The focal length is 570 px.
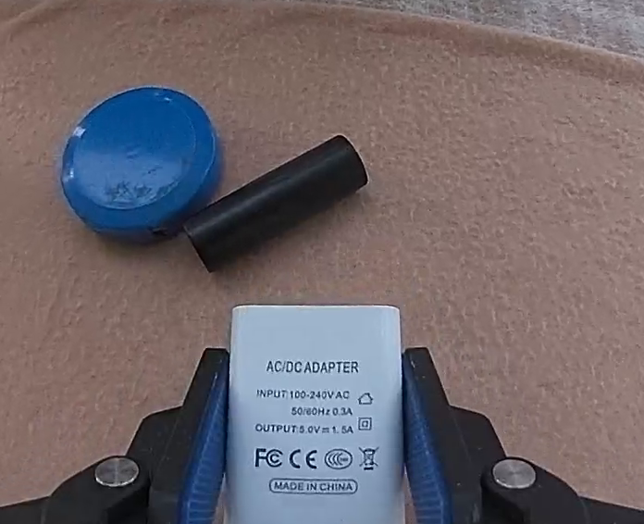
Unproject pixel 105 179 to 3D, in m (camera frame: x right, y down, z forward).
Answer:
(-0.063, -0.024, 0.158)

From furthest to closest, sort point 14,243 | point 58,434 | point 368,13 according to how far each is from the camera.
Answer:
point 368,13, point 14,243, point 58,434

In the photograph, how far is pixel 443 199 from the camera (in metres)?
0.17

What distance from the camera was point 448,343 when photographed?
5.98 inches

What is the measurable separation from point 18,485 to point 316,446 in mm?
98

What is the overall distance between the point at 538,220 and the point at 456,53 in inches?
2.63

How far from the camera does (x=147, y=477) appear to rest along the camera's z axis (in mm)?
78

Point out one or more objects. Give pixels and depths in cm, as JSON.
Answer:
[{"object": "white adapter", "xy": [315, 422], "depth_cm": 10.4}]

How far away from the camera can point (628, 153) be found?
17.1cm

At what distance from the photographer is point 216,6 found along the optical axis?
19.7 centimetres

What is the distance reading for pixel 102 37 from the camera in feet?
0.64

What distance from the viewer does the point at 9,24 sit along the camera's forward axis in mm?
201

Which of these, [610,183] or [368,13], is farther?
[368,13]

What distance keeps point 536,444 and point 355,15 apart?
153 mm

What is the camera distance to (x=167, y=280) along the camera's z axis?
0.16 meters

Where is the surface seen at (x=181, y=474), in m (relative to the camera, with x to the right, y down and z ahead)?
(-0.020, 0.032, 0.079)

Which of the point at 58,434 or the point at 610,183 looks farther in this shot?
the point at 610,183

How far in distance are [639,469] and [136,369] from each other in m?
0.14
